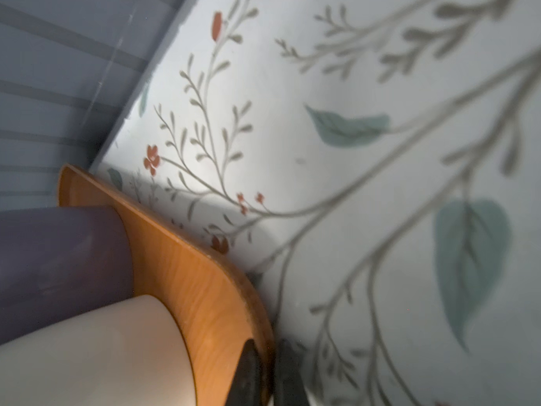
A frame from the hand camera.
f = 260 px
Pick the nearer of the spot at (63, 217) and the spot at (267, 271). spot at (267, 271)
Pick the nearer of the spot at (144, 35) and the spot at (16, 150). spot at (144, 35)
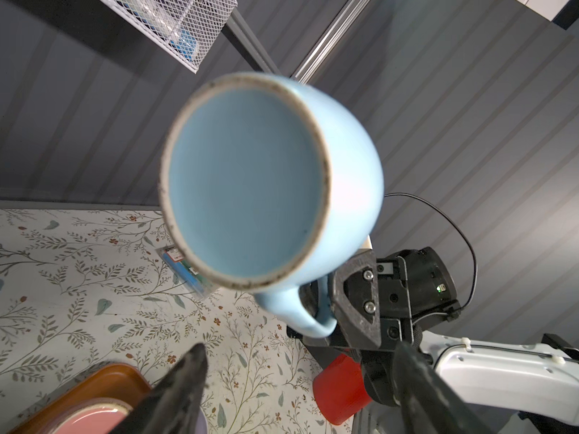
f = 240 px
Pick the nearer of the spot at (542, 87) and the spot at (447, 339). spot at (447, 339)
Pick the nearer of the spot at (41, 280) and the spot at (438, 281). spot at (438, 281)
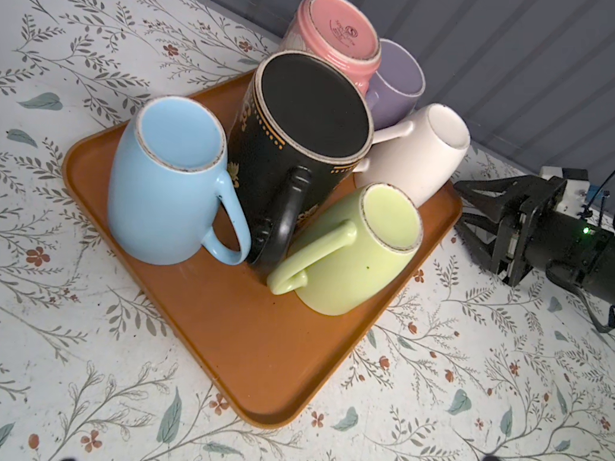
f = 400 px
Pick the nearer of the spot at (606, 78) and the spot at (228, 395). spot at (228, 395)
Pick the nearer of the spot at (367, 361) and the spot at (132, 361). spot at (132, 361)
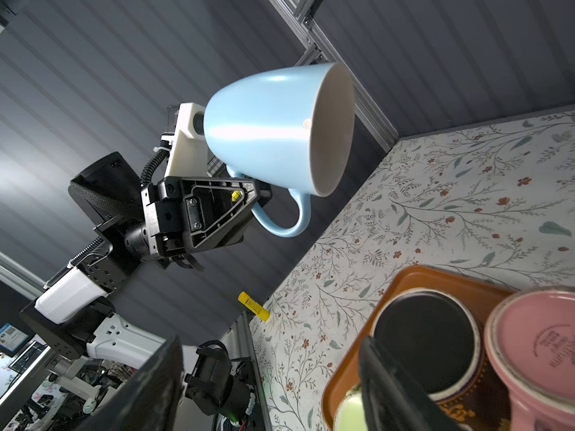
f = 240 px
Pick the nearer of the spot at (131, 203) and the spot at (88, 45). spot at (131, 203)
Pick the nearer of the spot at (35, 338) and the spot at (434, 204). spot at (434, 204)
